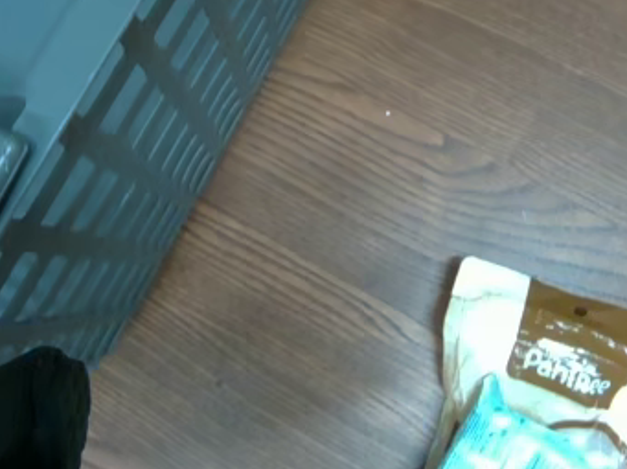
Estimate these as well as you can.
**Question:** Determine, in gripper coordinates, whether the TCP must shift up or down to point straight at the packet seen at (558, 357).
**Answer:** It's down.

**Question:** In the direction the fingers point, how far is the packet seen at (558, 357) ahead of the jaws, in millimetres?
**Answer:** 196 mm along the approach axis.

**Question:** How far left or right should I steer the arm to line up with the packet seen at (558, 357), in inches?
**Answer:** About 4.5 in right, I think.

